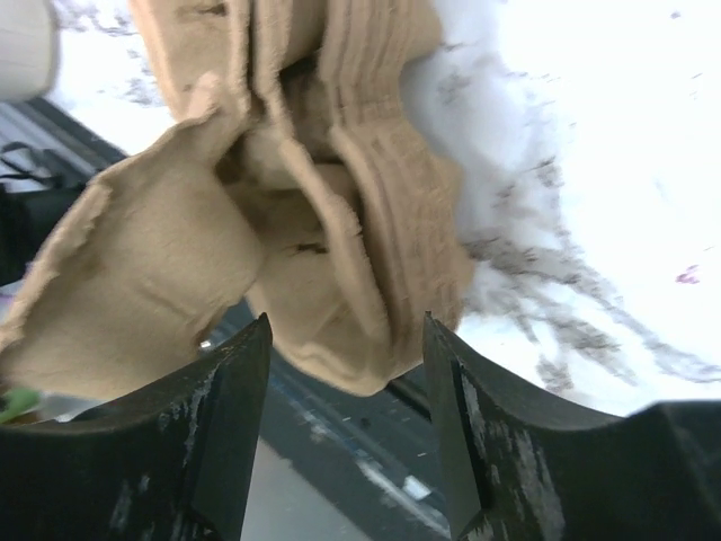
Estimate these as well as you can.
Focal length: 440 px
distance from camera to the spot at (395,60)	167 mm
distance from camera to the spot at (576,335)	207 mm
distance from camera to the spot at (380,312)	160 mm
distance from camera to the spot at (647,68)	167 mm
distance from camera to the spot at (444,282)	172 mm
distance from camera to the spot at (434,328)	134 mm
